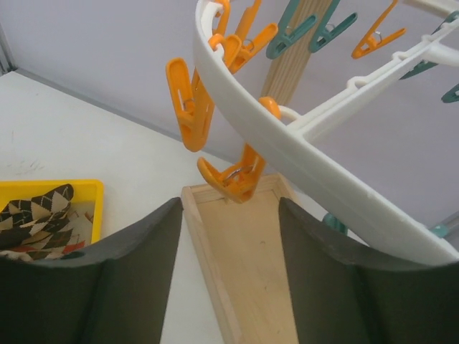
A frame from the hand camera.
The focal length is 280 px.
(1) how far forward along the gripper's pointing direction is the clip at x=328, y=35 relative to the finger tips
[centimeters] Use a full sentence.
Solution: The remaining forward travel before the fingers are even with the clip at x=328, y=35 is 23.4 cm.
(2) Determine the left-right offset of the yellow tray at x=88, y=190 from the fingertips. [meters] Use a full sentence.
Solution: The left/right gap between the gripper fingers and the yellow tray at x=88, y=190 measures 0.260 m left.
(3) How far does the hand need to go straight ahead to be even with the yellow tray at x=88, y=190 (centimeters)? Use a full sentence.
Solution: Depth-wise, along the approach, the yellow tray at x=88, y=190 lies in front of the fingers by 22.3 cm.
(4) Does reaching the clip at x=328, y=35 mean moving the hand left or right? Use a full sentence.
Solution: To reach the clip at x=328, y=35, the hand has to go right.
